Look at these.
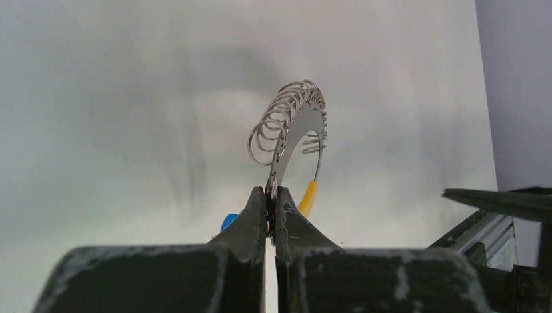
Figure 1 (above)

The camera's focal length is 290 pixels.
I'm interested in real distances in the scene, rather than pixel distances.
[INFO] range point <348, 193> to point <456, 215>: 283 mm
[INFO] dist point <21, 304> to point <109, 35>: 162 mm
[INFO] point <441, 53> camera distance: 480 mm
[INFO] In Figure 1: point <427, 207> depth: 419 mm
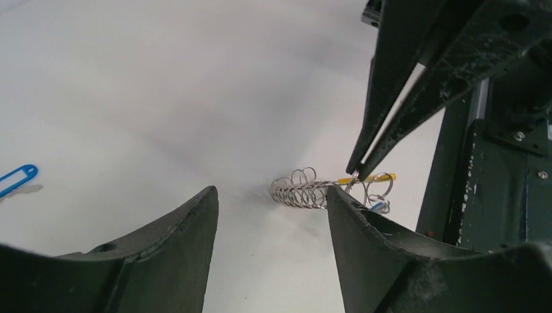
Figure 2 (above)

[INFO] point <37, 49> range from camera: 430 mm
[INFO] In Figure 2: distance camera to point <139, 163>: 323 mm
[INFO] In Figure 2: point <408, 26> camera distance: 110 mm
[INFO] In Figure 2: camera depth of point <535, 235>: 288 mm
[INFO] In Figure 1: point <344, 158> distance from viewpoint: 313 mm
